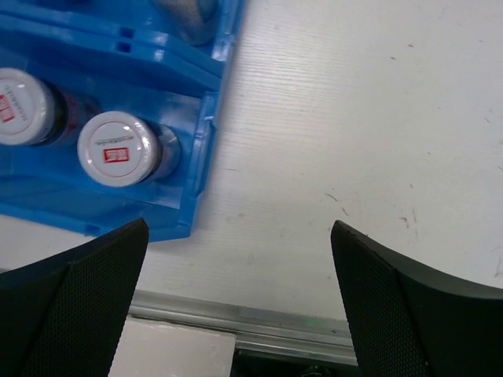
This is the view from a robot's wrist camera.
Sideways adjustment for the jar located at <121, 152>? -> Left: 99 mm
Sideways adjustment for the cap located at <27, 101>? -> Left: 174 mm
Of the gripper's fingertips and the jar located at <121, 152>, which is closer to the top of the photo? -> The jar located at <121, 152>
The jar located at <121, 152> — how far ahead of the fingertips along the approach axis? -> Roughly 98 mm
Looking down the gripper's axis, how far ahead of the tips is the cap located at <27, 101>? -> Roughly 127 mm
